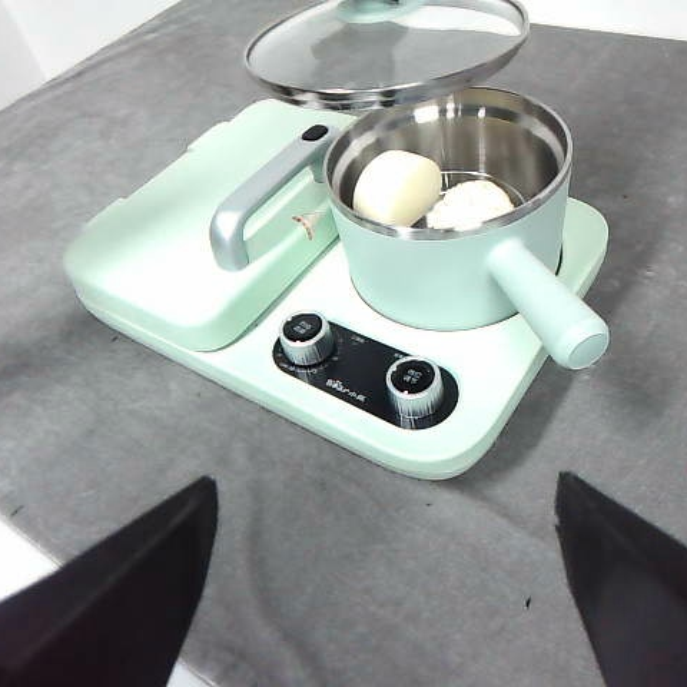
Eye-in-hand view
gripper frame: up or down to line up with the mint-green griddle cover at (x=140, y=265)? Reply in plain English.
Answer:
For pointing at the mint-green griddle cover at (x=140, y=265), the required vertical shift in the gripper's own frame is down.
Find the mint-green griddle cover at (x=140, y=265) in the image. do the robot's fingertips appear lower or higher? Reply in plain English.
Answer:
The robot's fingertips are lower in the image.
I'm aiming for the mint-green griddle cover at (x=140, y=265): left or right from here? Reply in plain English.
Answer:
In the photo, the mint-green griddle cover is found to the left of the gripper.
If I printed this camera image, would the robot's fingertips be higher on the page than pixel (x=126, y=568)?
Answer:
Yes.
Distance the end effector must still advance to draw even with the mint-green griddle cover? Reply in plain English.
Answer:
Moving straight along its axis, the tool tip reaches the level of the mint-green griddle cover after 0.349 meters.
